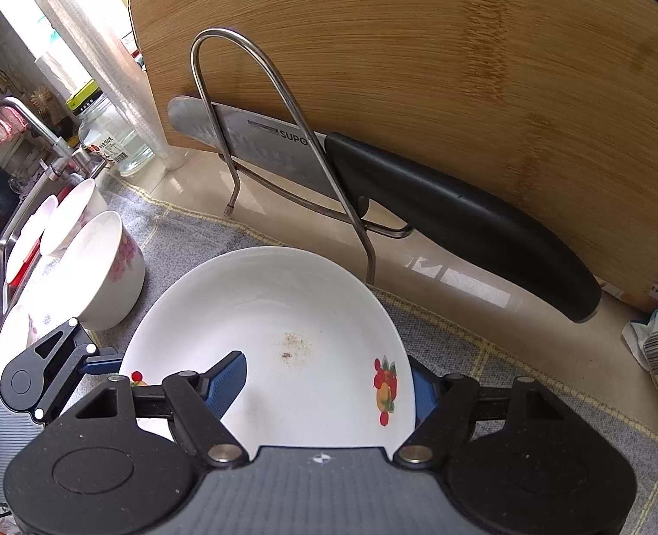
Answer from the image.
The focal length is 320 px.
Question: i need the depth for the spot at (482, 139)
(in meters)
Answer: 0.104 meters

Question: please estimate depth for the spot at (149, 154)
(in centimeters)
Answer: 37.5 centimeters

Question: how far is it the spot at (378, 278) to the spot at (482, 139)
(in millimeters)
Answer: 103 millimeters

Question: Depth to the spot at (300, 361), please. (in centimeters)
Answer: 16.8 centimeters

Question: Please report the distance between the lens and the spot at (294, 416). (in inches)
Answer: 6.1 inches

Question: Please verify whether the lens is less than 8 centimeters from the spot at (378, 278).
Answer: no

